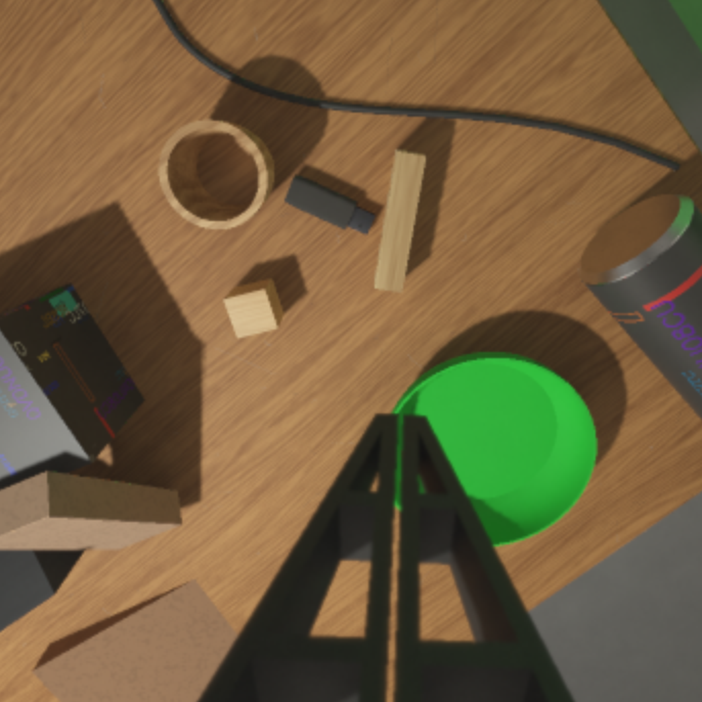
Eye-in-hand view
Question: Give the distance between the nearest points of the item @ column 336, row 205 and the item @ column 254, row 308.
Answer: ~4cm

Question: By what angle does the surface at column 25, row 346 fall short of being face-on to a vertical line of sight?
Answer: ~89°

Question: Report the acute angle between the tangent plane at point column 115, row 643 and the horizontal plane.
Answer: ~10°

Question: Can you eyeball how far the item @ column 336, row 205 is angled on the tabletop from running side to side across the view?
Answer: ~23°

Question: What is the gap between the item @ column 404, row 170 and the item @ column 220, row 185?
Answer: ~6cm

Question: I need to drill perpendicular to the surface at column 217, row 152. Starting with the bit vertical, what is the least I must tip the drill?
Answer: ~1°

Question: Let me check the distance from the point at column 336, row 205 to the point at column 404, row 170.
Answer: ~4cm

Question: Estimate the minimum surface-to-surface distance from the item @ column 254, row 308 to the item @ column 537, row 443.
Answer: ~8cm

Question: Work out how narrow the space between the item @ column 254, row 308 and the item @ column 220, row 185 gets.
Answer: ~4cm

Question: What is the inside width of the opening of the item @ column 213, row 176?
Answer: ~4cm

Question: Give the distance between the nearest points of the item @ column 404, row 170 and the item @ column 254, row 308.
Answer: ~6cm

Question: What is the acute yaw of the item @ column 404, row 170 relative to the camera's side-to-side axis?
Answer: ~82°

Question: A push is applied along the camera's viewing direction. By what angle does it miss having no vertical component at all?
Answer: ~68°

